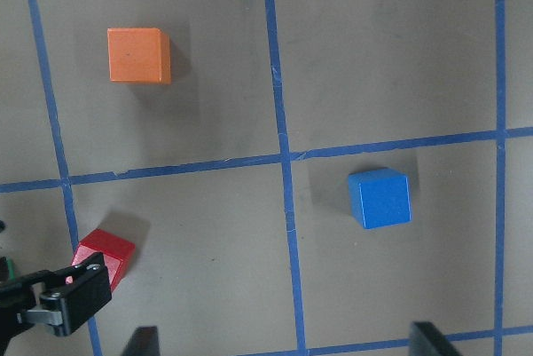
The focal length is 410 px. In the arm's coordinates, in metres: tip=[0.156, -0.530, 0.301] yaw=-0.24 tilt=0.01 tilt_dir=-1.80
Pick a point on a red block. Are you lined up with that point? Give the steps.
Red block: at (118, 250)
Going straight down, the gripper lands at: (262, 202)
Gap right in the image ≈ -0.155 m
Gap up in the image ≈ -0.043 m
Image right, in the arm's axes = (cos(yaw), sin(yaw)) = (cos(-0.24), sin(-0.24)) = (0.971, -0.238)
Image up, in the arm's axes = (-sin(yaw), cos(yaw)) = (0.238, 0.971)
Move = gap right · image right + gap up · image up = -0.155 · (0.971, -0.238) + (-0.043) · (0.238, 0.971) = (-0.161, -0.005) m
New position = tip + move = (0.156, -0.530) + (-0.161, -0.005) = (-0.005, -0.535) m
Length of the move = √((-0.161)² + (-0.005)²) = 0.161 m
Lined up (within 0.02 m)? 0.161 ≥ 0.02, so no
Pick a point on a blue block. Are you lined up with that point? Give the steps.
Blue block: at (380, 202)
Going straight down, the gripper lands at: (262, 202)
Gap right in the image ≈ 0.117 m
Gap up in the image ≈ 0.005 m
Image right, in the arm's axes = (cos(yaw), sin(yaw)) = (cos(-0.24), sin(-0.24)) = (0.971, -0.238)
Image up, in the arm's axes = (-sin(yaw), cos(yaw)) = (0.238, 0.971)
Move = gap right · image right + gap up · image up = 0.117 · (0.971, -0.238) + 0.005 · (0.238, 0.971) = (0.115, -0.023) m
New position = tip + move = (0.156, -0.530) + (0.115, -0.023) = (0.271, -0.553) m
Length of the move = √(0.115² + (-0.023)²) = 0.117 m
Lined up (within 0.02 m)? 0.117 ≥ 0.02, so no
